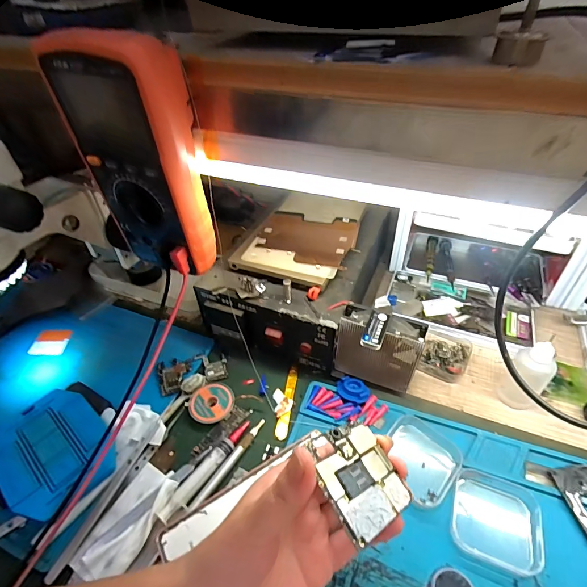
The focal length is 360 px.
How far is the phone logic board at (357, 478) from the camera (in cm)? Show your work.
Endpoints: (310, 435), (374, 539)
Real span ≈ 7.3 cm
Span in the image = sqrt((374 - 310)^2 + (539 - 435)^2) = 122 px
Distance = focal length * real span / span in the image = 360 * 7.3 / 122 = 21.5 cm
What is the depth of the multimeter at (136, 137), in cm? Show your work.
Endpoints: (95, 29), (199, 275)
Real span ≈ 20.3 cm
Span in the image = sqrt((199 - 95)^2 + (275 - 29)^2) = 267 px
Distance = focal length * real span / span in the image = 360 * 20.3 / 267 = 27.4 cm
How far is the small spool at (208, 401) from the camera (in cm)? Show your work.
Endpoints: (188, 403), (234, 403)
Real span ≈ 4.8 cm
Span in the image = 234 - 188 = 46 px
Distance = focal length * real span / span in the image = 360 * 4.8 / 46 = 37.6 cm
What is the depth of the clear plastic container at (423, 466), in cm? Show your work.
Endpoints: (403, 416), (440, 504)
Real span ≈ 8.6 cm
Span in the image = sqrt((440 - 403)^2 + (504 - 416)^2) = 95 px
Distance = focal length * real span / span in the image = 360 * 8.6 / 95 = 32.6 cm
